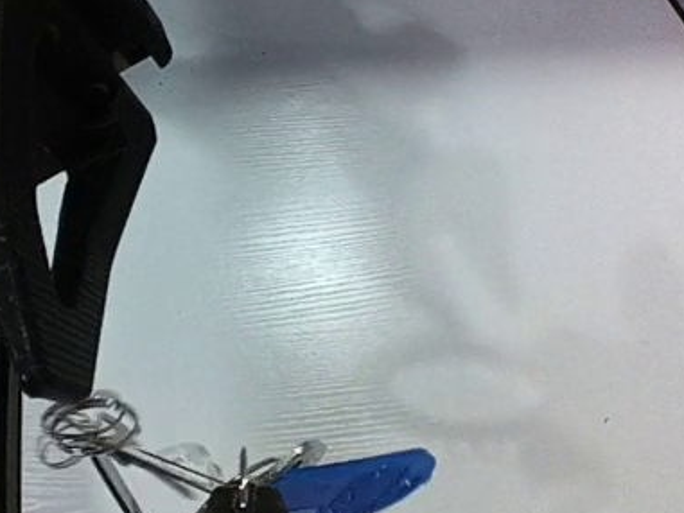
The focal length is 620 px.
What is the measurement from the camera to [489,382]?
16.46 inches

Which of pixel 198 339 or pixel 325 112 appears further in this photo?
pixel 325 112

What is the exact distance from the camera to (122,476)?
370 millimetres

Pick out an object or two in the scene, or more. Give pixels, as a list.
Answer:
- wire coil [85,427]
- blue tag [356,481]

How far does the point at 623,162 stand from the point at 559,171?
0.071 metres

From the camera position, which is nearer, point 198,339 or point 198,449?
point 198,449

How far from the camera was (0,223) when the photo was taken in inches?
3.45

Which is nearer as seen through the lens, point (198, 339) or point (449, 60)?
point (198, 339)

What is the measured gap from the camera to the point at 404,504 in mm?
378

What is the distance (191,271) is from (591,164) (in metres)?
0.350

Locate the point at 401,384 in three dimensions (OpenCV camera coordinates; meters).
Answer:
(0.041, 0.087, 0.414)

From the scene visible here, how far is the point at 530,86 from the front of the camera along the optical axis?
54.4 centimetres

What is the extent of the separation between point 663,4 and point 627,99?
197mm

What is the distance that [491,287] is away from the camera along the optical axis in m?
0.451

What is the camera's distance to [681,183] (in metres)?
0.510

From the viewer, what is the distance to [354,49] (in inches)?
21.60

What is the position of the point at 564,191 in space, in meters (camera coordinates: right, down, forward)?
(0.188, -0.051, 0.495)
